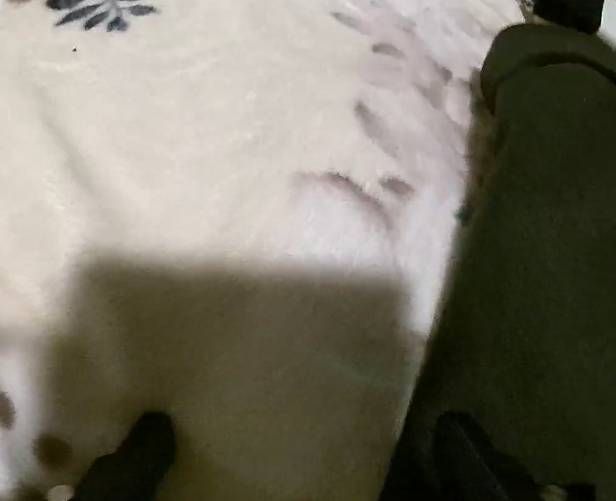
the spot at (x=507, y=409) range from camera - 9 centimetres
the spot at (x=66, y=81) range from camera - 11 centimetres
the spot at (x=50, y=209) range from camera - 9 centimetres
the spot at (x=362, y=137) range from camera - 13 centimetres
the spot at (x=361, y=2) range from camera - 18 centimetres
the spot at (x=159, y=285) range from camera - 9 centimetres
